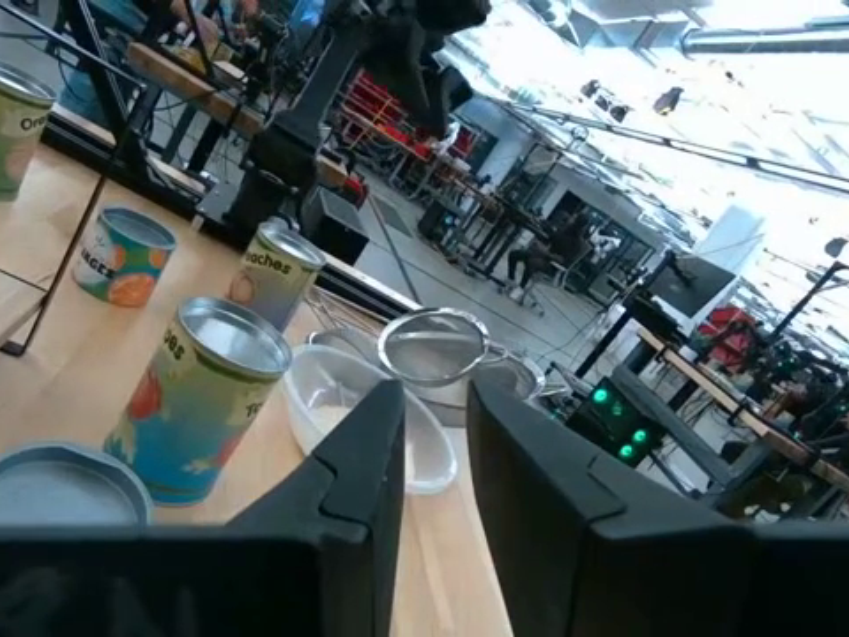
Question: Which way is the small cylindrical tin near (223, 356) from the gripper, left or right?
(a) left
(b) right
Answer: (a) left

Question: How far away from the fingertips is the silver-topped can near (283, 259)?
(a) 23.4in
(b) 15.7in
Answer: (b) 15.7in

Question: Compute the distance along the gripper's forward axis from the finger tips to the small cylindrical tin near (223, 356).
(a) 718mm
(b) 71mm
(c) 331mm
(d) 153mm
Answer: (d) 153mm

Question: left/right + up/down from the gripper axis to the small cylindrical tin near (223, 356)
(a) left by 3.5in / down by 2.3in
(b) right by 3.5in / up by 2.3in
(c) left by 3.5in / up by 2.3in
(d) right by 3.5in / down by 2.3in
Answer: (a) left by 3.5in / down by 2.3in

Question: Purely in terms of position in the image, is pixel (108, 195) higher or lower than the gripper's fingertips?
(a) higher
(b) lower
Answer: (a) higher

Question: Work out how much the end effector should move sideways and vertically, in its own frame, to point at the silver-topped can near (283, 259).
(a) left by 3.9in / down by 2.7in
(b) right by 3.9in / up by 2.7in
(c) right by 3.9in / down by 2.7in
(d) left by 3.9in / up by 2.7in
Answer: (a) left by 3.9in / down by 2.7in

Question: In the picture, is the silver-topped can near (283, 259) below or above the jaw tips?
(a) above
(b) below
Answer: (a) above

